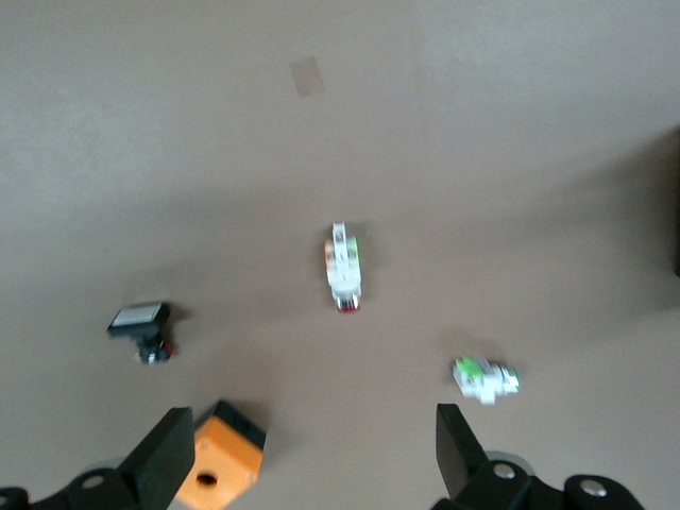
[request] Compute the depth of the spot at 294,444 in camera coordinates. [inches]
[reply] It's roughly 19.0 in from the lens.
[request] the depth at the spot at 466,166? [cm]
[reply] The camera is 38.3 cm from the spot at 466,166.
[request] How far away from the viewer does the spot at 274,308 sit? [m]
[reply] The spot at 274,308 sits about 0.425 m away.
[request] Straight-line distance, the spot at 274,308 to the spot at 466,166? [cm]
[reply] My estimate is 23.5 cm.
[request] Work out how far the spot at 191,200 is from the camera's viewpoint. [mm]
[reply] 387 mm, roughly.
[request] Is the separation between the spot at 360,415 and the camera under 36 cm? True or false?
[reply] false
